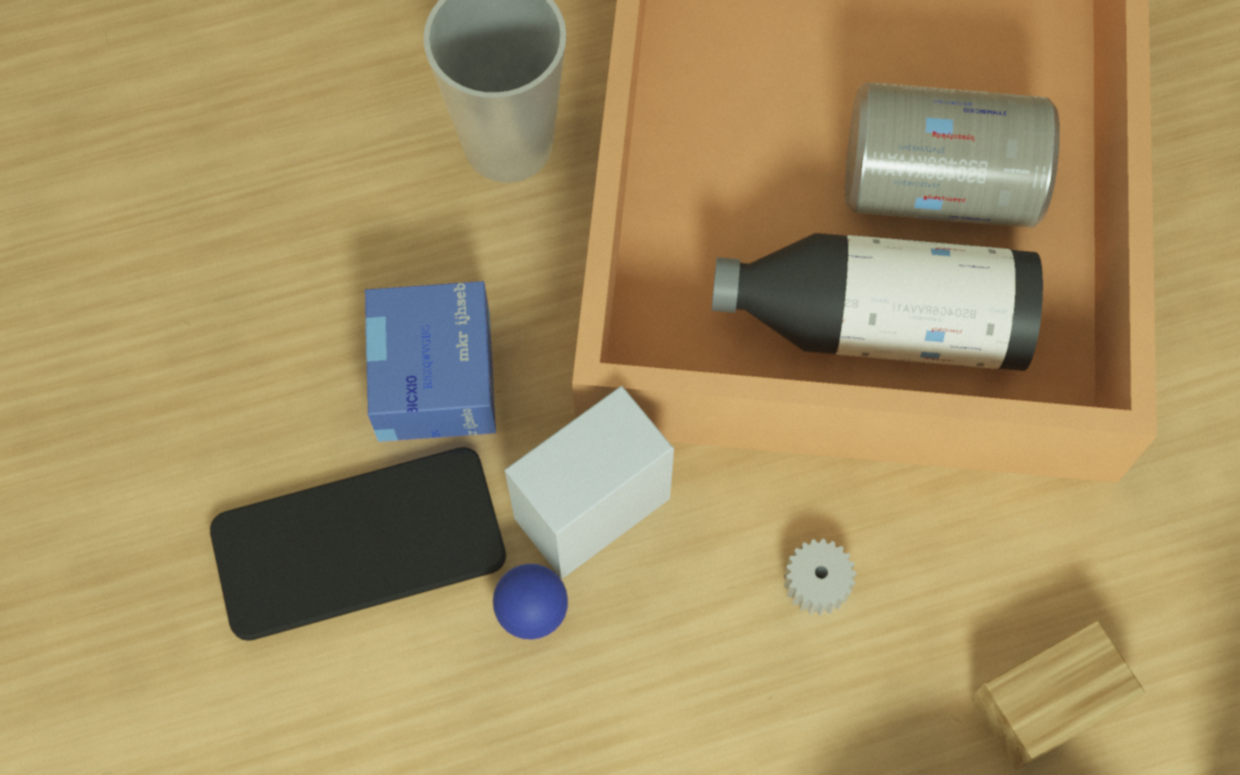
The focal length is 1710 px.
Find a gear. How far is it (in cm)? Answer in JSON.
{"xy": [823, 567], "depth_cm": 90.5}
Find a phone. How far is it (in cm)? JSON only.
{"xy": [356, 543], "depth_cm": 92.2}
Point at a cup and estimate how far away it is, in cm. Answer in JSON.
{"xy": [495, 64], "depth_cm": 99.1}
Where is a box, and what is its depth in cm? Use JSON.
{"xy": [429, 361], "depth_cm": 92.2}
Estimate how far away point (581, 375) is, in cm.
88.5
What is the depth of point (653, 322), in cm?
97.5
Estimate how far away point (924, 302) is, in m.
0.91
